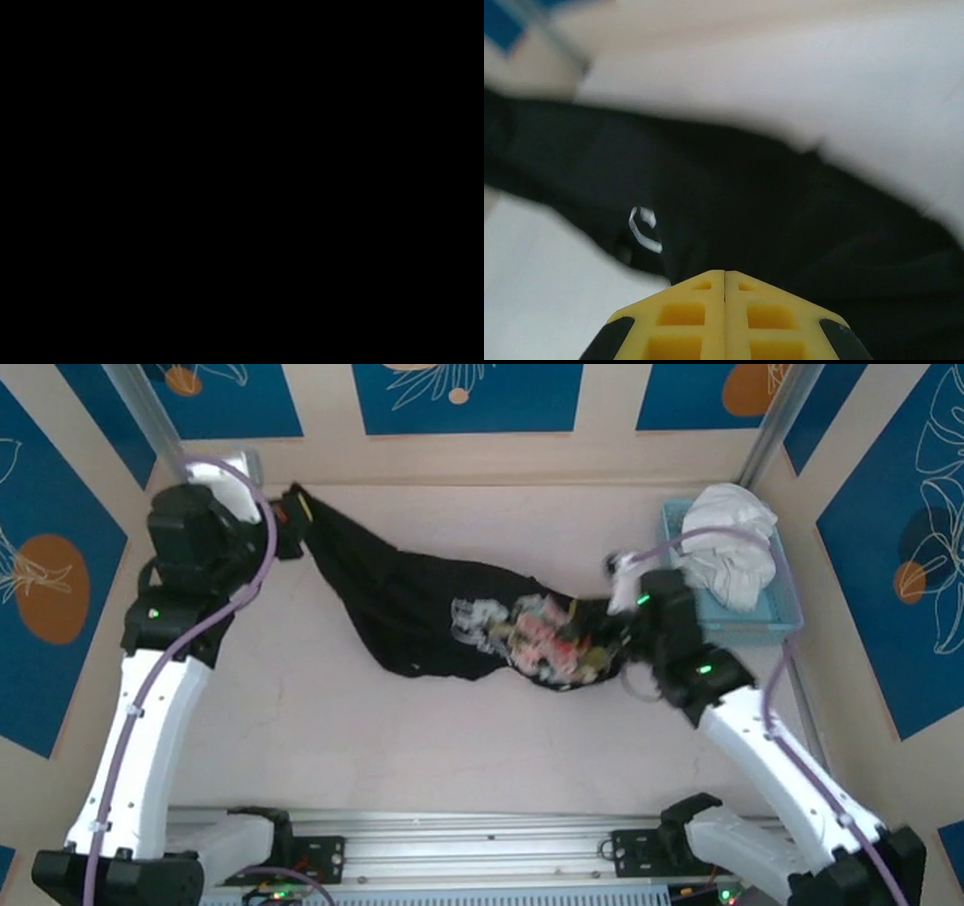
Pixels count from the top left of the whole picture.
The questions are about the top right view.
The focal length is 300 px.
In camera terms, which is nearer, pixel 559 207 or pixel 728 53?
pixel 559 207

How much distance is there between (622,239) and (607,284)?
0.07 metres

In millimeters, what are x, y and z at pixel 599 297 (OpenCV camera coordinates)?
(-163, 155, 387)

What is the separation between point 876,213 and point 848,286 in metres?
0.08

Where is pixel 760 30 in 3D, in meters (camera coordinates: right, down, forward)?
(0.070, -0.270, 0.529)

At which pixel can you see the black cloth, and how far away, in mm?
(784, 211), 315 mm

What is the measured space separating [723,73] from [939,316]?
1.442 ft

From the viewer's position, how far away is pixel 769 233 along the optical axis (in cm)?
29.9

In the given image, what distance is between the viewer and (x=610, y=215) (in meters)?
0.36

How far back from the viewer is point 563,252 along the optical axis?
0.46 meters

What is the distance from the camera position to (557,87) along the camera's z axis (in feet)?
2.60

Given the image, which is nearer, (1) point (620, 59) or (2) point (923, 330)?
(2) point (923, 330)

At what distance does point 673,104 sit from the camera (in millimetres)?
526

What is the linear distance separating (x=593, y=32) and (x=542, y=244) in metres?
0.52

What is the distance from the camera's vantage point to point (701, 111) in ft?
1.60

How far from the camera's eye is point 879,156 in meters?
0.33

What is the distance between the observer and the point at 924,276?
0.24 meters

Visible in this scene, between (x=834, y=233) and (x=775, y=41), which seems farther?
(x=775, y=41)
